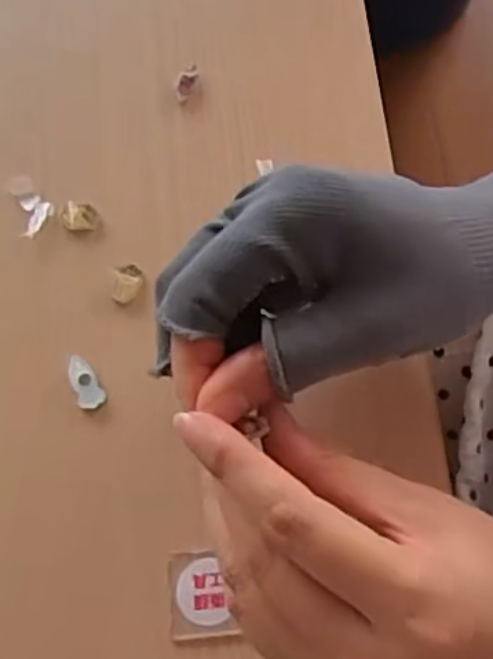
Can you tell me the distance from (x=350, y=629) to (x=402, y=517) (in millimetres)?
39

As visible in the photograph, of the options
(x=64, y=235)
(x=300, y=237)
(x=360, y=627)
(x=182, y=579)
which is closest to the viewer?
(x=360, y=627)

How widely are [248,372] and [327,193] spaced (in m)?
0.06

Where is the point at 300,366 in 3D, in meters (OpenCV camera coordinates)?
(0.016, 0.011, 0.236)

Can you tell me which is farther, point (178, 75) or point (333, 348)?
point (178, 75)

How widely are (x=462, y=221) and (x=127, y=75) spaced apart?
0.618 feet

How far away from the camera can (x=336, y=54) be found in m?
0.37

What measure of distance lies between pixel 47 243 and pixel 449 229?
17.0 cm

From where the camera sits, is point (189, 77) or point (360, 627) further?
point (189, 77)

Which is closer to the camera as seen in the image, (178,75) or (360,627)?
(360,627)

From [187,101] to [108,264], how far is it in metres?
0.09

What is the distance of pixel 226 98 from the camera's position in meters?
0.36

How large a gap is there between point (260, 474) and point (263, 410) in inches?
1.27

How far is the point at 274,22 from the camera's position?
1.222ft

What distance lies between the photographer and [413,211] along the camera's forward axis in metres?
0.24

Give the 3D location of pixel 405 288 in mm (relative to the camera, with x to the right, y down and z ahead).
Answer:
(49, -12, 239)

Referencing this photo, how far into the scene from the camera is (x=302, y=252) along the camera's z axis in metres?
0.23

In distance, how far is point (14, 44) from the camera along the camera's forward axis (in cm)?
36.6

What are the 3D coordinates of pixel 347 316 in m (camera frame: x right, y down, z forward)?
(0.030, -0.004, 0.236)

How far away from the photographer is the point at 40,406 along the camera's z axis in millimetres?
311

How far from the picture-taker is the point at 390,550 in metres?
0.21

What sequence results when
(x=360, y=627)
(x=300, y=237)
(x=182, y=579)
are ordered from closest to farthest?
1. (x=360, y=627)
2. (x=300, y=237)
3. (x=182, y=579)

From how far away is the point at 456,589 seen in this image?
0.661ft
